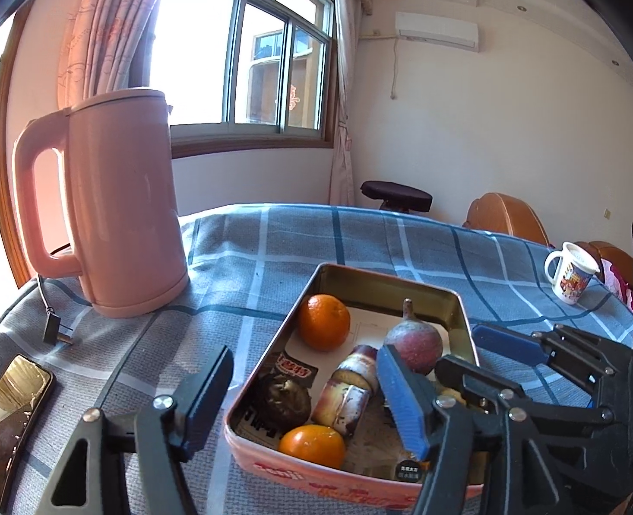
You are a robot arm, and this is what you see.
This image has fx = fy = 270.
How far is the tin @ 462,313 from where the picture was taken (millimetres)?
About 215mm
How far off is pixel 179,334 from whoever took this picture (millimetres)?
About 213mm
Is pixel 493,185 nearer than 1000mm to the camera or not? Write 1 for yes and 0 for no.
0
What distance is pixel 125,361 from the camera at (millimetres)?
About 162mm
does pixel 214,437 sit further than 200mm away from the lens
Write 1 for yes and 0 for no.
0
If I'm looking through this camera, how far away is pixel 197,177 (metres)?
About 1.094m
